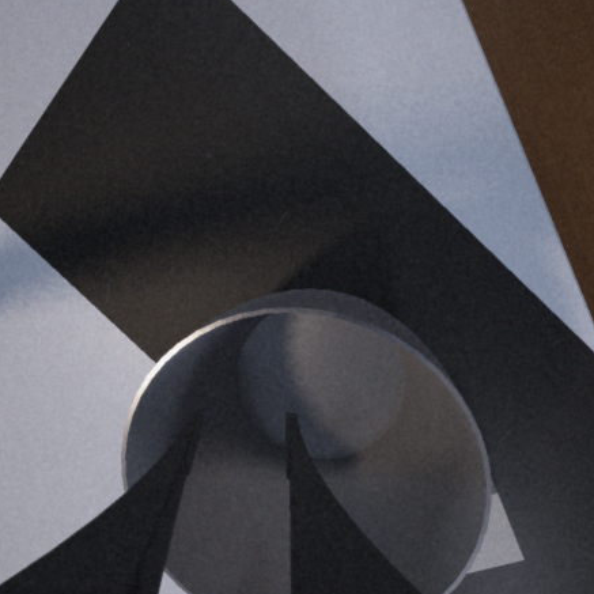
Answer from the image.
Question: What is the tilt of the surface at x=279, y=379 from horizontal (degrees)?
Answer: 0°

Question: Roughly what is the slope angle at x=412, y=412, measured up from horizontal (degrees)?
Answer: 72°

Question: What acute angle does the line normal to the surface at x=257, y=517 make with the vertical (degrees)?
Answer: 82°

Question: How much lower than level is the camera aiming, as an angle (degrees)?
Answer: 77°

